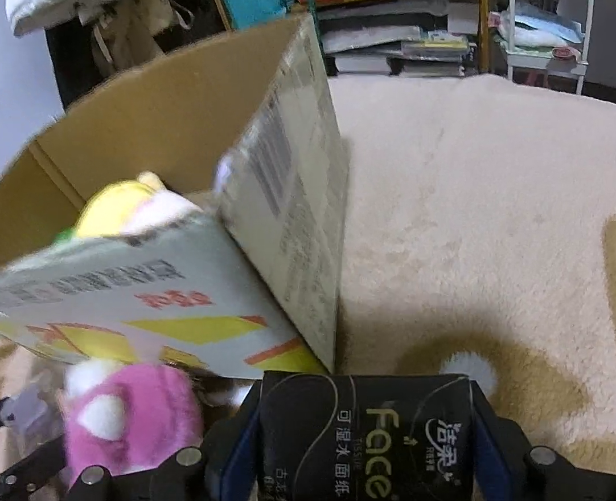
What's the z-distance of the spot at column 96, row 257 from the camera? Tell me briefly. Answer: The spot at column 96, row 257 sits about 7.8 centimeters away.
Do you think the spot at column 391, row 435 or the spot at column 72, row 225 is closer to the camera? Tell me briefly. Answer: The spot at column 391, row 435 is closest.
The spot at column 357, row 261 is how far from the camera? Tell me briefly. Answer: Maybe 18.5 centimeters.
